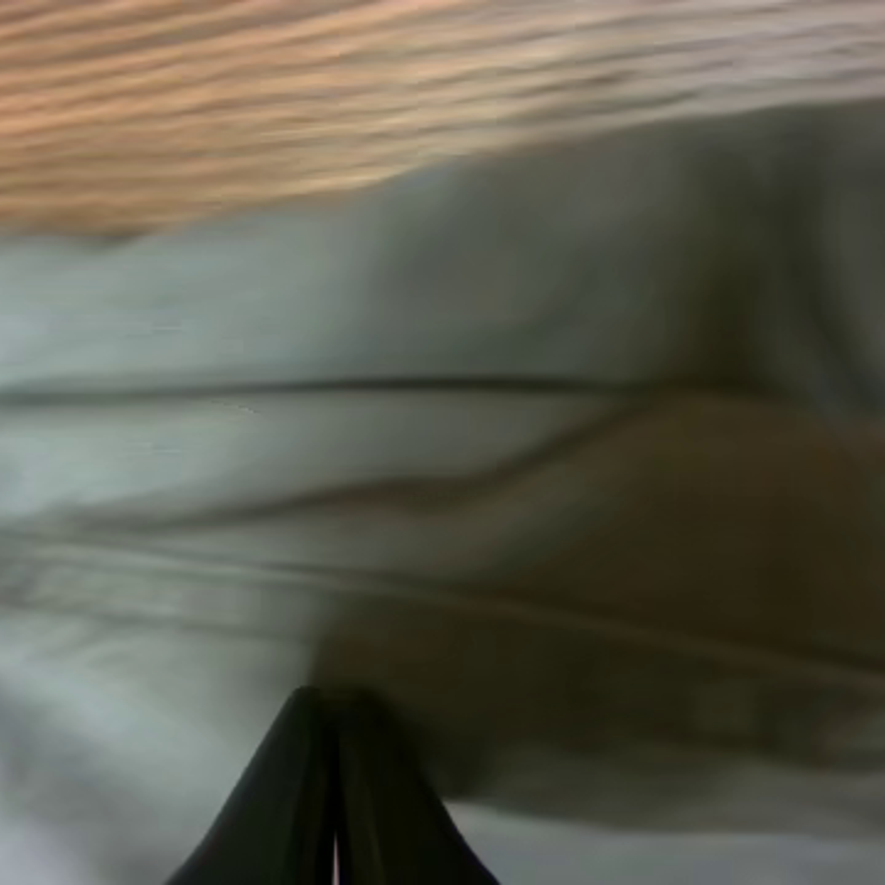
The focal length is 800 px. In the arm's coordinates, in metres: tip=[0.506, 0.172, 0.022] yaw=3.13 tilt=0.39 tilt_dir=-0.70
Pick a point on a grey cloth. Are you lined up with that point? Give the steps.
Grey cloth: pixel (588, 441)
Going straight down, the gripper lands at: (376, 657)
Offset right in the picture: about 0.027 m
Offset up in the picture: about 0.032 m
Picture right, in the arm's axes = (cos(yaw), sin(yaw)) = (cos(3.13), sin(3.13)) = (-1.000, 0.012)
Picture up, in the arm's axes = (-sin(yaw), cos(yaw)) = (-0.012, -1.000)
Move = offset right * picture right + offset up * picture up = 0.027 * (-1.000, 0.012) + 0.032 * (-0.012, -1.000) = (-0.027, -0.032) m
Target = tip + move = (0.506, 0.172) + (-0.027, -0.032) = (0.479, 0.140) m
Distance to move = sqrt((-0.027)^2 + (-0.032)^2) = 0.042 m
Lined up (within 0.02 m)? 0.042 >= 0.02, so no
